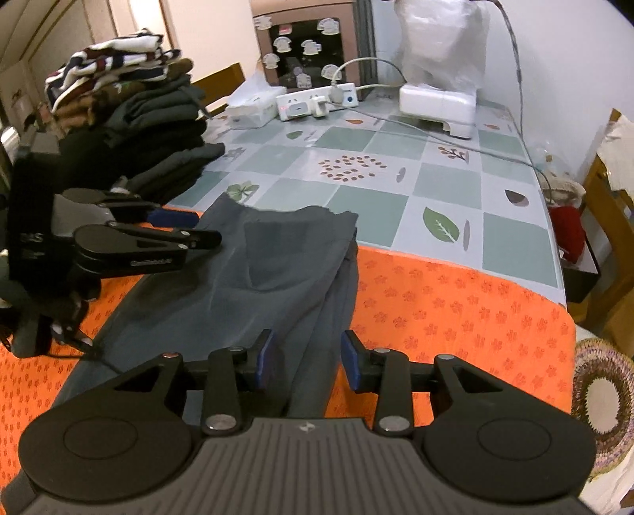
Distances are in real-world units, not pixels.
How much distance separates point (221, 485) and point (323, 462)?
0.74 inches

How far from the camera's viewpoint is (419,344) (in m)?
0.222

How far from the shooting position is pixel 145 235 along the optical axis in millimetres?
188

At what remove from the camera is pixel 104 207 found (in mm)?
201

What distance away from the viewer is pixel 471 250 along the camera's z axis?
28.2 centimetres

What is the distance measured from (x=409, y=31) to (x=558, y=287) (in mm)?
458

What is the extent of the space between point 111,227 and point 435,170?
0.410m

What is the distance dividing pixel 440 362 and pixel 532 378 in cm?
17.7

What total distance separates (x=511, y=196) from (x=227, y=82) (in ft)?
2.907

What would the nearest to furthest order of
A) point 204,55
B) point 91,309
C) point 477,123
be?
point 91,309, point 477,123, point 204,55

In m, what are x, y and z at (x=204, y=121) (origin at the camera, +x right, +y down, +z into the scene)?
(-0.194, -0.269, 0.477)

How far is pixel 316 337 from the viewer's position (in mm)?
187

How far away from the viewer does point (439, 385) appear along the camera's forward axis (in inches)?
3.08

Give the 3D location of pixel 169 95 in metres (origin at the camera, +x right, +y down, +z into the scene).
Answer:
(-0.229, -0.283, 0.389)

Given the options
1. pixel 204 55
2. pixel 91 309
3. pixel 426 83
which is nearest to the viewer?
pixel 91 309

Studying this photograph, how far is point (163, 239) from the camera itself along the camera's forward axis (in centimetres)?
19.5

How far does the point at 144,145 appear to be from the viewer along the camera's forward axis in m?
0.382

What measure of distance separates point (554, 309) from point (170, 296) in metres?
0.345

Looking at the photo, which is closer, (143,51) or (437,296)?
(437,296)

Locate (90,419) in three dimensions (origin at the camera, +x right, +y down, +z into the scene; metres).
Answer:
(-0.049, 0.034, 0.047)

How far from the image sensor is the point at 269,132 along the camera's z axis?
1.874 feet

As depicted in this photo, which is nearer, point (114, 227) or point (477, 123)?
point (114, 227)

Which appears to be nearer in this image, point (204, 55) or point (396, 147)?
point (396, 147)
